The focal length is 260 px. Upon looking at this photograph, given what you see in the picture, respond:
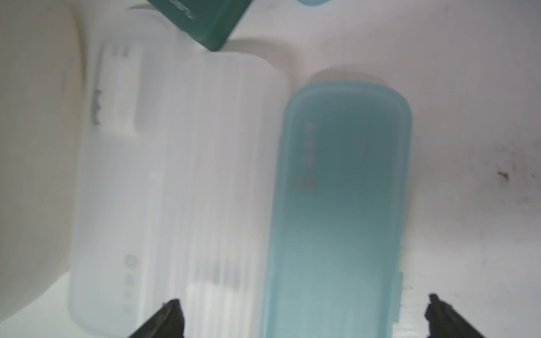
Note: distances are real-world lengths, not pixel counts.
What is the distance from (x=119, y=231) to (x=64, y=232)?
0.039 m

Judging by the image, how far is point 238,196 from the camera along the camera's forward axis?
0.181 m

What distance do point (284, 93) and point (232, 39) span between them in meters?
0.053

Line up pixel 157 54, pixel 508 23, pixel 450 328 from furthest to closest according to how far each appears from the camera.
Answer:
pixel 157 54
pixel 508 23
pixel 450 328

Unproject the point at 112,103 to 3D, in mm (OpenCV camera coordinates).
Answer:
(-114, -45, 205)

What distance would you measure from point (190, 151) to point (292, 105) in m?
0.078

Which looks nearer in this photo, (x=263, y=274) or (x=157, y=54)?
(x=263, y=274)

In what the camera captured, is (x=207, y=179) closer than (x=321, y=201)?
No

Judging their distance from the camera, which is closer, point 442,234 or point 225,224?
point 442,234

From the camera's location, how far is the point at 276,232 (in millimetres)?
172

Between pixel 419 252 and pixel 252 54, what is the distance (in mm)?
157

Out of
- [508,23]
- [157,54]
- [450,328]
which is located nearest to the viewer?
[450,328]

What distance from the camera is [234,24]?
182 mm

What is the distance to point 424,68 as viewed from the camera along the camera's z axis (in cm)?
14.5

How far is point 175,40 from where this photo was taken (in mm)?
196

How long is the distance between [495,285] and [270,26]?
0.198 metres

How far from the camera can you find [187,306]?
0.628 ft

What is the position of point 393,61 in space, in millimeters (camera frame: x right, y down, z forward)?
(75, -61, 151)

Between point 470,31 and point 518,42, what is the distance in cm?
2.5

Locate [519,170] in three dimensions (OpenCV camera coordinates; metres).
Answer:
(0.137, 0.001, 0.130)

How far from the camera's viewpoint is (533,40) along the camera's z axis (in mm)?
128

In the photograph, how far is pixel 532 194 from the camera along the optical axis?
0.418 ft

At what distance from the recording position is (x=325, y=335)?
0.528ft
